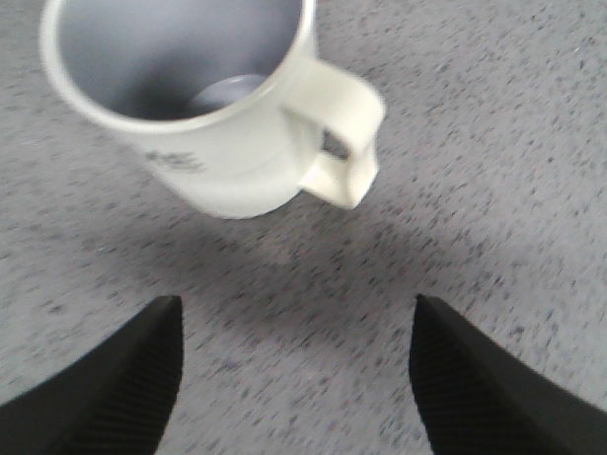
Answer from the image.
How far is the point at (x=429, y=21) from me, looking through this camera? 24.9 centimetres.
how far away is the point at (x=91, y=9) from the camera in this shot 15.6 centimetres.
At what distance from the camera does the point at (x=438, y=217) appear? 22.3 centimetres.
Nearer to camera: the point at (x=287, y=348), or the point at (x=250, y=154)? The point at (x=250, y=154).
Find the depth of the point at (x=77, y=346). 22.5 centimetres.
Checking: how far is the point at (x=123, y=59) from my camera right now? 17.7 centimetres.
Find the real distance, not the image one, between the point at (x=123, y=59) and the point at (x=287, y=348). 13.5 centimetres.
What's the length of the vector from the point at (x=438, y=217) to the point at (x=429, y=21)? 10.5 centimetres.
